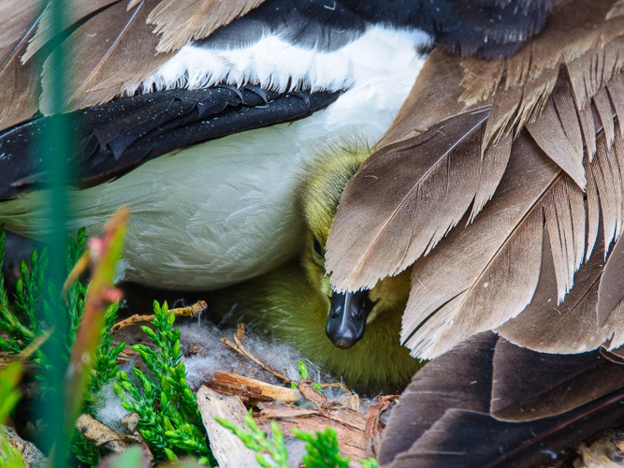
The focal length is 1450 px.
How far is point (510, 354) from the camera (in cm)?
48.6
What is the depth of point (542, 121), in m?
0.526
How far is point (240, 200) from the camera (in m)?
0.579
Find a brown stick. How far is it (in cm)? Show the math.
Pixel: (149, 316)
Edge pixels: (110, 329), (208, 305)
Span in the image = √((208 − 110)² + (329 − 305)²) = 101 px
Real span ≈ 4.0 cm
Depth = focal length × real span / span in the image = 1450 × 4.0 / 101 = 57.4 cm
